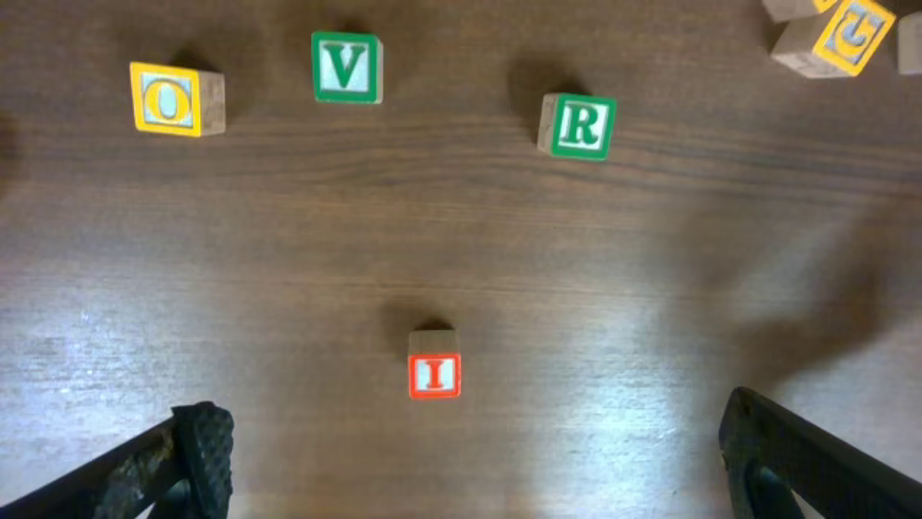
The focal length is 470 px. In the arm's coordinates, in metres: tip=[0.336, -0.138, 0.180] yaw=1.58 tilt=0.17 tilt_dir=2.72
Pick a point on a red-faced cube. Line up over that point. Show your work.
Red-faced cube: pixel (434, 362)
Spot straight below the gripper: (437, 221)
Error right in the image ≈ -0.003 m
Error up in the image ≈ -0.078 m
Image right, in the arm's axes = (cos(yaw), sin(yaw)) = (cos(1.58), sin(1.58)) = (-0.009, 1.000)
Image up, in the arm's axes = (-sin(yaw), cos(yaw)) = (-1.000, -0.009)
Move = error right · image right + error up · image up = -0.003 · (-0.009, 1.000) + (-0.078) · (-1.000, -0.009) = (0.078, -0.002) m
Target = tip + move = (0.336, -0.138) + (0.078, -0.002) = (0.414, -0.140) m
Distance to move = √(0.078² + (-0.002)²) = 0.078 m
Already lined up (within 0.02 m)? 0.078 ≥ 0.02, so no
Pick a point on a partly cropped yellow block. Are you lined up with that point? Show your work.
Partly cropped yellow block: pixel (827, 45)
Spot straight below the gripper: (437, 221)
Error right in the image ≈ 0.194 m
Error up in the image ≈ 0.096 m
Image right, in the arm's axes = (cos(yaw), sin(yaw)) = (cos(1.58), sin(1.58)) = (-0.009, 1.000)
Image up, in the arm's axes = (-sin(yaw), cos(yaw)) = (-1.000, -0.009)
Move = error right · image right + error up · image up = 0.194 · (-0.009, 1.000) + 0.096 · (-1.000, -0.009) = (-0.098, 0.193) m
Target = tip + move = (0.336, -0.138) + (-0.098, 0.193) = (0.238, 0.055) m
Distance to move = √((-0.098)² + 0.193²) = 0.216 m
Lined up (within 0.02 m)? 0.216 ≥ 0.02, so no
